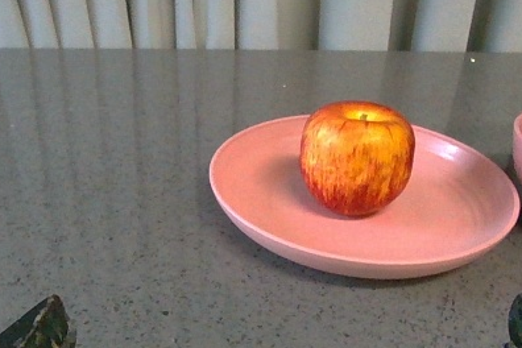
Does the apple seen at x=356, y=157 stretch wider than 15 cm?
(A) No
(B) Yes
(A)
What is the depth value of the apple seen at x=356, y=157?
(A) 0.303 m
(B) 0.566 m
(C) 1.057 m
(A)
